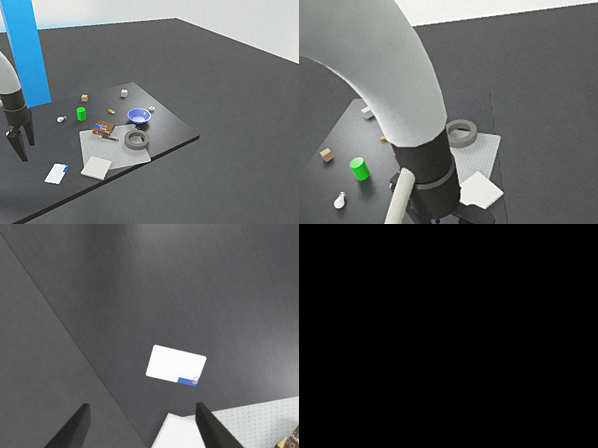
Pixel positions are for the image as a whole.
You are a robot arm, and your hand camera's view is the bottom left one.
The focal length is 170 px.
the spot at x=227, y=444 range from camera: 0.079 m.
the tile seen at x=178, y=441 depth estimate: 0.318 m.
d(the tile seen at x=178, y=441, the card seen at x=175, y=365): 0.143 m.
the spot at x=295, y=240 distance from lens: 0.240 m.
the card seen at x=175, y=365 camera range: 0.284 m.
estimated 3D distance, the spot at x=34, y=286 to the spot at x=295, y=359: 1.175 m.
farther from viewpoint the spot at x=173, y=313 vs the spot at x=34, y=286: The spot at x=34, y=286.
